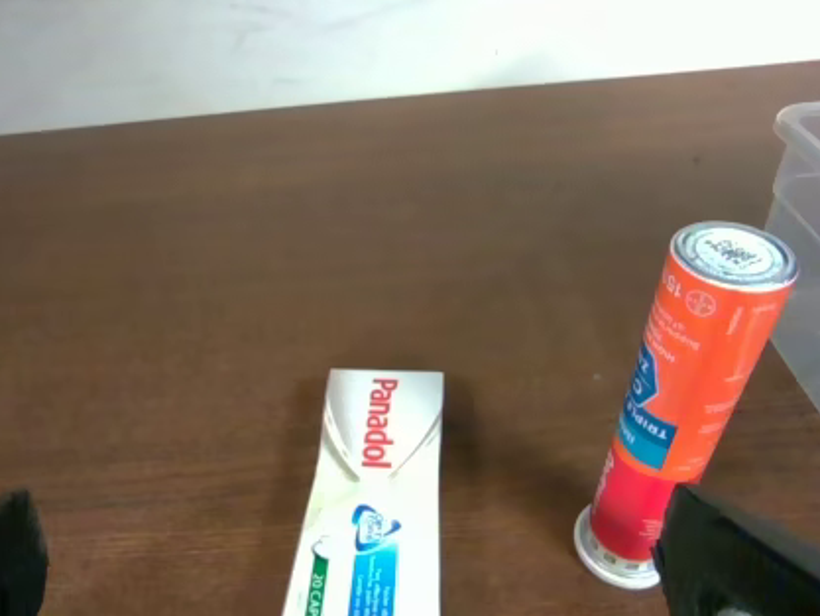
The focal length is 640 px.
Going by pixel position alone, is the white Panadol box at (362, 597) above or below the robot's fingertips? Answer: In the picture, the white Panadol box at (362, 597) is below the robot's fingertips.
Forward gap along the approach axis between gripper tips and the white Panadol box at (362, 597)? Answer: I'd say 7.0 cm.
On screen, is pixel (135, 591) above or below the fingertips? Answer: In the camera image, pixel (135, 591) is below the fingertips.
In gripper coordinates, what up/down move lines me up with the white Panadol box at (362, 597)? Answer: The gripper should go 10.4 cm down.
